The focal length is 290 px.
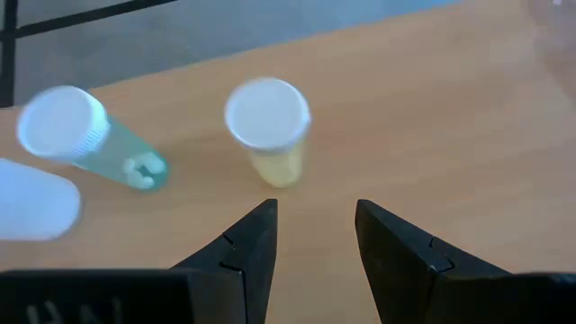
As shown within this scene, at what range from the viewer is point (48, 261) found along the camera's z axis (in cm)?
14.4

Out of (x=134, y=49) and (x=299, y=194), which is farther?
(x=134, y=49)

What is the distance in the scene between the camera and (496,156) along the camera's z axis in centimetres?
15.2

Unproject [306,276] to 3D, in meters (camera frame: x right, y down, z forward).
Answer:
(0.007, 0.053, 0.137)

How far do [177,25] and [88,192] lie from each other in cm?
154.4

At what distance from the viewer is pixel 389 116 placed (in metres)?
0.161

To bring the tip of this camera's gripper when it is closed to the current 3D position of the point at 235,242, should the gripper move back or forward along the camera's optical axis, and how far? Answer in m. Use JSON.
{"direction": "back", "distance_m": 0.037}

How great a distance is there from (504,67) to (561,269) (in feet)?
0.365

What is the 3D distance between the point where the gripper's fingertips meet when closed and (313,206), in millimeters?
38

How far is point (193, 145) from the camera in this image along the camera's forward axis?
0.160 metres

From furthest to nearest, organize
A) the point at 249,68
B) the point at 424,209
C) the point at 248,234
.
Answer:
the point at 249,68
the point at 424,209
the point at 248,234

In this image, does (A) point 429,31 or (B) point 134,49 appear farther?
(B) point 134,49

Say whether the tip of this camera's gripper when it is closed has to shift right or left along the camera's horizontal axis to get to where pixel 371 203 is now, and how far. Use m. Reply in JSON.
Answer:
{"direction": "right", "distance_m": 0.017}

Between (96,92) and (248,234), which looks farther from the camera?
(96,92)

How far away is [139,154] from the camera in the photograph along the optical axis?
138 mm

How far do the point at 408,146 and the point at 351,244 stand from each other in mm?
60

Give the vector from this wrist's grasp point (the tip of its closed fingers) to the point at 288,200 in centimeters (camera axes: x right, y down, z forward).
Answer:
(-1.1, -0.1, 3.9)

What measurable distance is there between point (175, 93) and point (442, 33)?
0.166 metres

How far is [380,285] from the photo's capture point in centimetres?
8.3

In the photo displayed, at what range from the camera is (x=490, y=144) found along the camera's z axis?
154 millimetres

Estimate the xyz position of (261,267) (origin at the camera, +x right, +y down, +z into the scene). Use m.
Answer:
(-0.008, 0.028, 0.078)

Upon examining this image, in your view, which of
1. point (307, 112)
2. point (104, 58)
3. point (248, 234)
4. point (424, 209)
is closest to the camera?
point (248, 234)

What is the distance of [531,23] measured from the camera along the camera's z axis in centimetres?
17.8

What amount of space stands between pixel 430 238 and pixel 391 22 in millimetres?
156

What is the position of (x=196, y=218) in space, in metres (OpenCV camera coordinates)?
(-0.048, 0.027, 0.148)

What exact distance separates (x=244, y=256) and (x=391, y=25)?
17.3cm

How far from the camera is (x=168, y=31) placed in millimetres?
1438
